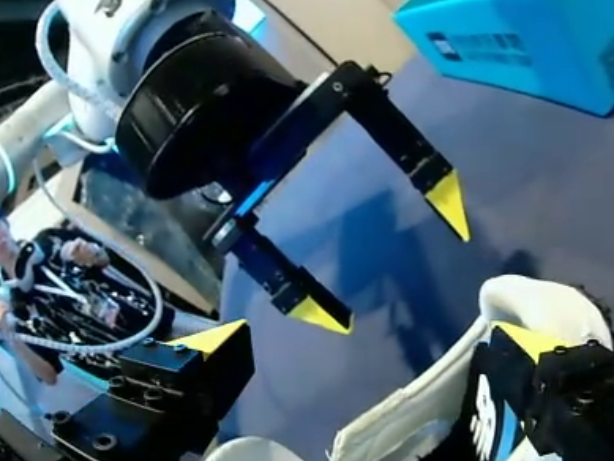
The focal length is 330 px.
Operator: How far into the scene is the surface at (469, 220), counting from the camera? Use inches.
Robot: ~11.4 inches
Operator: the depth at the surface at (278, 0)? Use inches.
Robot: ~57.8 inches
Operator: Is the surface at (351, 196) less than 50 inches out from the lens?
Robot: yes
Operator: For my depth test, please say which of the surface at (291, 416) and the surface at (551, 117) is the farther object.
Robot: the surface at (291, 416)
Operator: Is the surface at (420, 125) nearer to the camera than the surface at (529, 79), or the other way round?
Robot: the surface at (529, 79)
Operator: Please determine how far apart the surface at (420, 125) and the surface at (291, 416) are. Use inches.
Robot: ~17.1 inches
Operator: For the log: distance between the surface at (278, 0) and the surface at (551, 117)? Use inches.
Robot: ~66.7 inches
